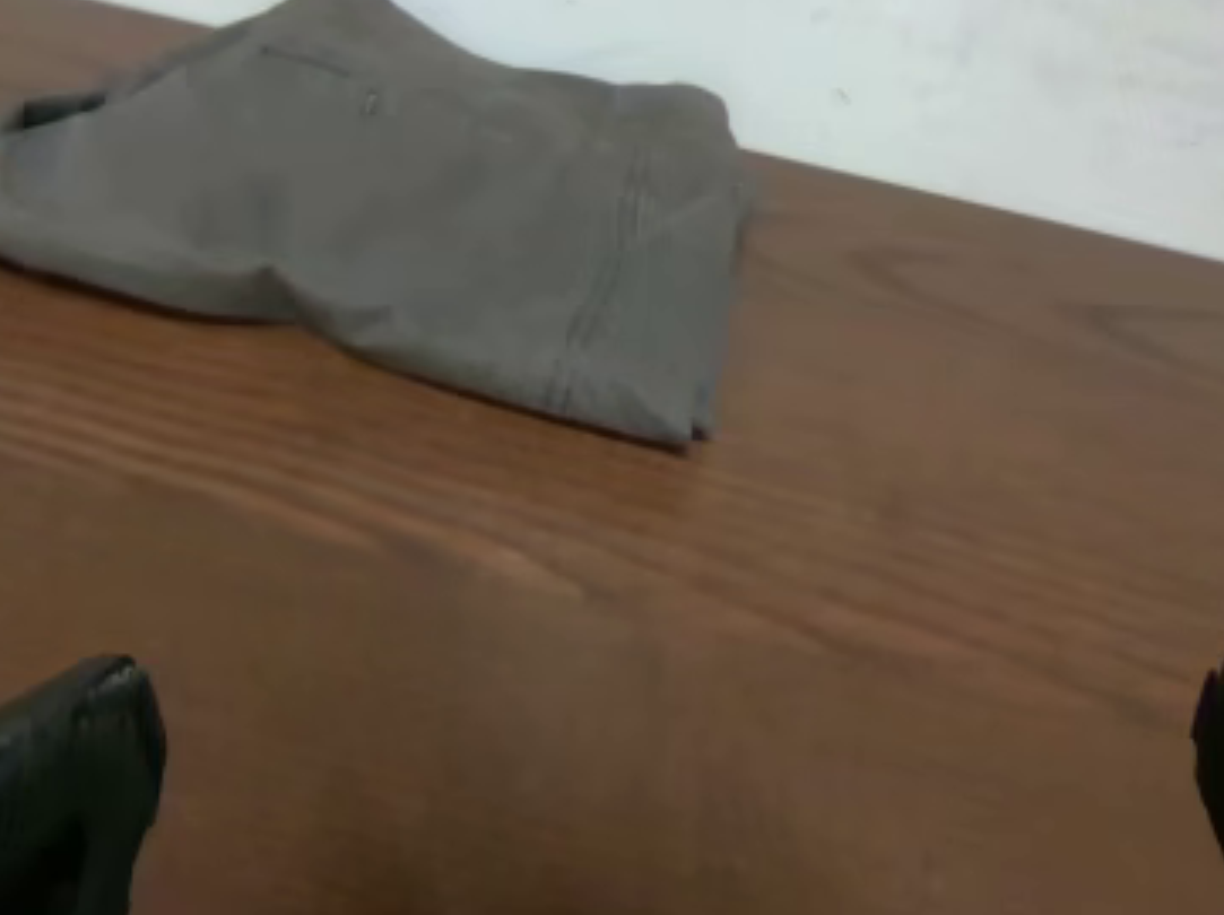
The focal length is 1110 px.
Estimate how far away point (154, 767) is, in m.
0.097
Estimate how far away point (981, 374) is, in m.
0.466
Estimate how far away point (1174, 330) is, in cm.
53.3
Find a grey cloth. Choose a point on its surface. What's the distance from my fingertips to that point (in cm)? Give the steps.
Where the fingertips would meet: at (671, 710), depth ≈ 9.5 cm
Grey cloth: at (378, 188), depth ≈ 43.1 cm
Forward = object depth − fingertip depth = 43.1 − 9.5 = 33.6 cm
Right of the fingertips ≈ -11.8 cm
Down from the fingertips ≈ -8.6 cm
Total distance = √(forward² + right² + down²) = √(33.6² + (-11.8)² + (-8.6)²) = 36.6 cm
